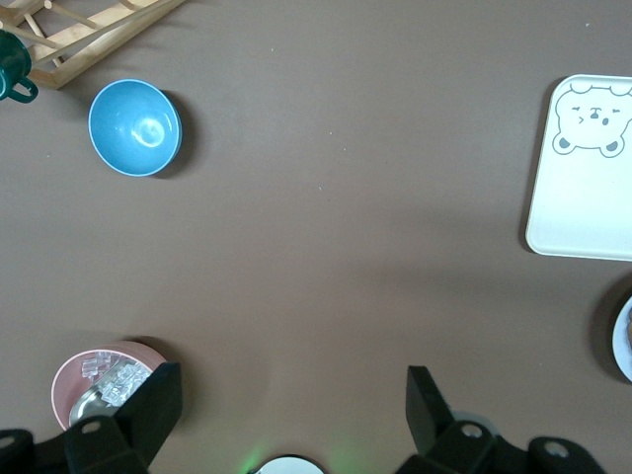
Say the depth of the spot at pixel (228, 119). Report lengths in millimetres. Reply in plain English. Approximately 593mm.
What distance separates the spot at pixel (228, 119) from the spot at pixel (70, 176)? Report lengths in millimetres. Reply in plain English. Somewhere around 283mm.
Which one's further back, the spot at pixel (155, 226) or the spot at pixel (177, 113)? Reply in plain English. The spot at pixel (155, 226) is the more distant one.
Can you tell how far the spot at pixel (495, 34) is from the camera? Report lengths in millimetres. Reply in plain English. 548mm from the camera.
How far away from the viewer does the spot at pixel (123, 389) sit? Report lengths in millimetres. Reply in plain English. The camera is 638mm from the spot at pixel (123, 389).
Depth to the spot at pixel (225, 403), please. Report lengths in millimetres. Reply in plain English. It's about 700mm away.
